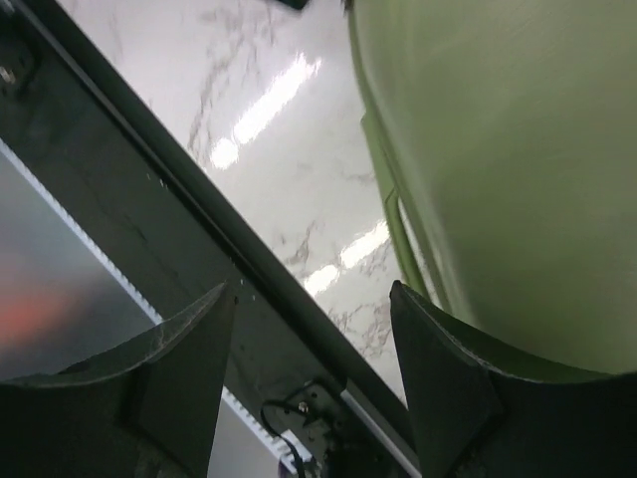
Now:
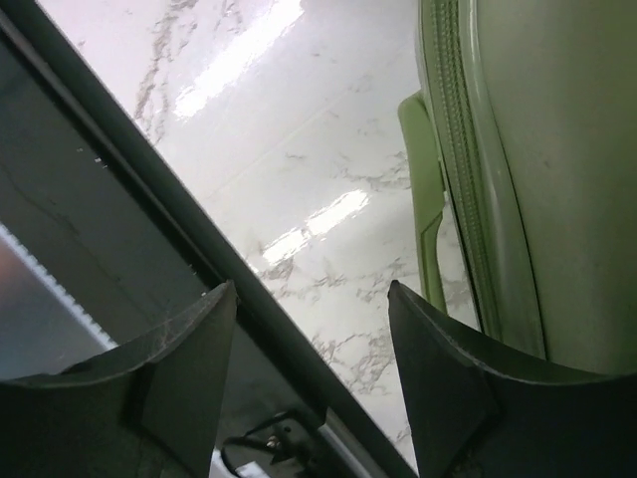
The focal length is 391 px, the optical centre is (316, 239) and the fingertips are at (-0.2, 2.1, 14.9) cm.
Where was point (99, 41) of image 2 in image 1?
[162, 97]
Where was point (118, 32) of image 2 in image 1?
[176, 90]
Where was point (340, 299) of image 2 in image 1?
[348, 275]
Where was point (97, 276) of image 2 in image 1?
[159, 273]
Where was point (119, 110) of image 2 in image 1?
[177, 144]
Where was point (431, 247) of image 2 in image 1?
[396, 215]
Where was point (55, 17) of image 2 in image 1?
[133, 84]
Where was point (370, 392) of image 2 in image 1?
[380, 356]
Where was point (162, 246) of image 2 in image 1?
[209, 245]
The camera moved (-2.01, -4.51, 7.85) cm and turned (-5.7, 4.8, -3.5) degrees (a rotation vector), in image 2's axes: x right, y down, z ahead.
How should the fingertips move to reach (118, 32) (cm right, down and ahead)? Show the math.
Same point in image 1: (176, 90)
Lens distortion: small
With the camera's turn undone = (176, 90) rotated by (5.7, -4.8, 3.5) degrees = (142, 27)
Shift in x = 142 - 118 = 24 px
Pixels from centre = 142 - 316 = -174 px
Depth = (focal length × move right - pixels from centre × move ahead) / shift = (391 × (-2.01) - (-174) × 7.85) / 24 = (-785.91 - (-1365.9)) / 24 = 579.99 / 24 = 24.2 cm
Right of the camera ≈ -12.4 cm
Down from the camera ≈ -13.0 cm
From the fingertips = (right, down, depth) - fingertips = (-12.4, -13.0, 24.2) - (-0.2, 2.1, 14.9) = (-12.2, -15.1, 9.3) cm
Between the fingers? no
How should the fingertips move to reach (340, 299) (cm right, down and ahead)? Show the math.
Same point in image 1: (348, 275)
Lens distortion: small
With the camera's turn undone = (348, 275) rotated by (5.7, -4.8, 3.5) degrees = (314, 237)
Shift in y = 237 - 299 = -62 px
Pixels from centre = 237 - 239 = -2 px
Depth = (focal length × move down - pixels from centre × move ahead) / shift = (391 × (-4.51) - (-2) × 7.85) / (-62) = (-1763.41 - (-15.7)) / (-62) = -1747.71 / (-62) = 28.2 cm
Right of the camera = (x - centre x) × depth / focal length = (340 - 316) × 28.2 / 391 = 1.7 cm
Down from the camera = (y - centre y) × depth / focal length = (299 - 239) × 28.2 / 391 = 4.3 cm
From the fingertips = (right, down, depth) - fingertips = (1.7, 4.3, 28.2) - (-0.2, 2.1, 14.9) = (1.9, 2.2, 13.3) cm
Between the fingers? no
